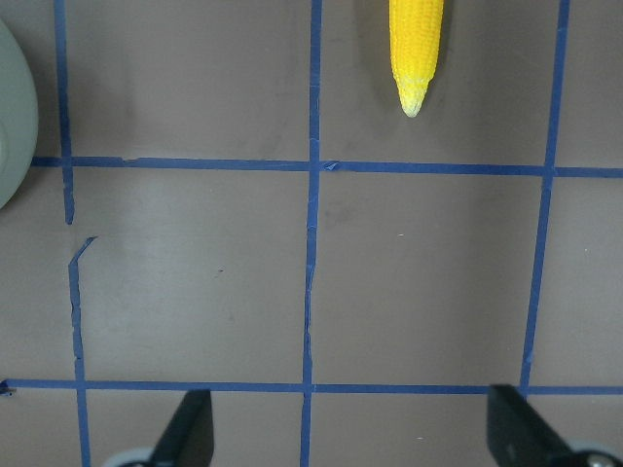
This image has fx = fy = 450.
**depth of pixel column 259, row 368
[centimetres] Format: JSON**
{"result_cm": 48.8}

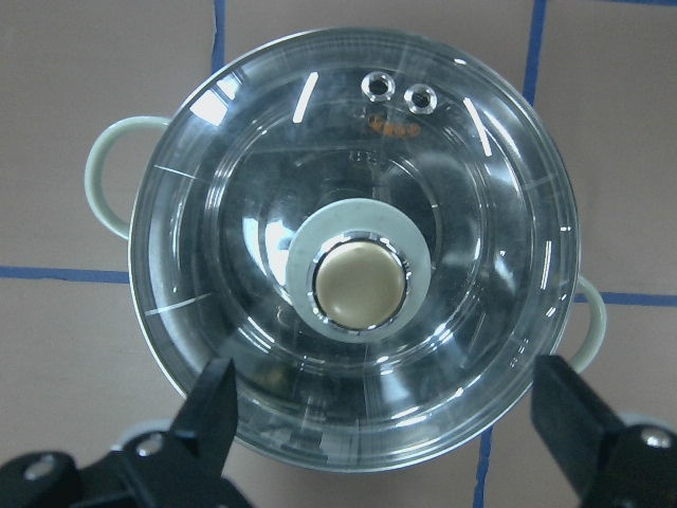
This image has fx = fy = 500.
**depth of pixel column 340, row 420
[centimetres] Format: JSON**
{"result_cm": 28.8}

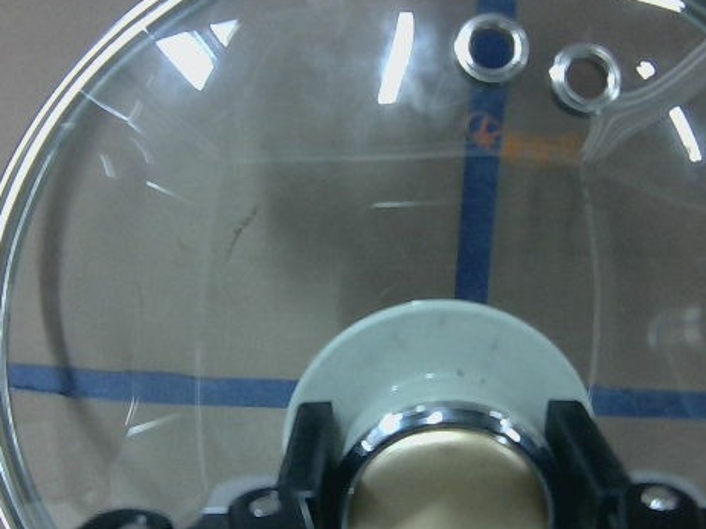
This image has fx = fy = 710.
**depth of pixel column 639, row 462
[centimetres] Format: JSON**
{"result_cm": 23.0}

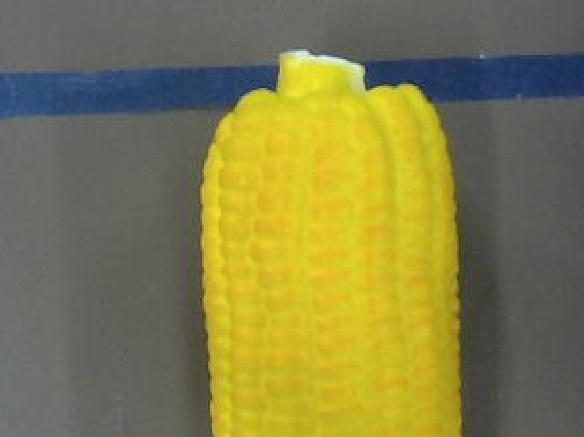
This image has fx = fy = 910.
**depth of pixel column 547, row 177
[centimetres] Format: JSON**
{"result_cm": 21.4}

